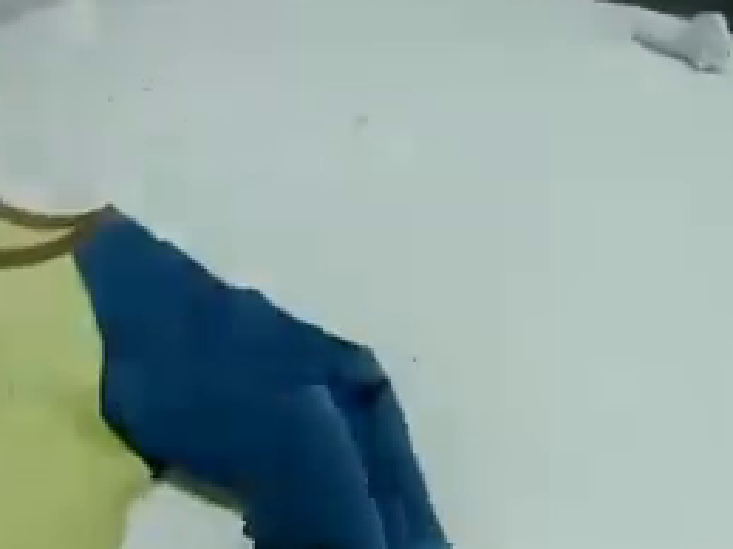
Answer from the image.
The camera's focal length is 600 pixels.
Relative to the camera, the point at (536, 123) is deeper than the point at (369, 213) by 0.101 metres.
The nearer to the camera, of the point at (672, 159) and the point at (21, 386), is the point at (21, 386).
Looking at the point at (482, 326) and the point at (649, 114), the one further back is the point at (649, 114).
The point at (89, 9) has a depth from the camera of 0.847 metres.
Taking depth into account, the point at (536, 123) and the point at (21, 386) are 0.433 metres apart.
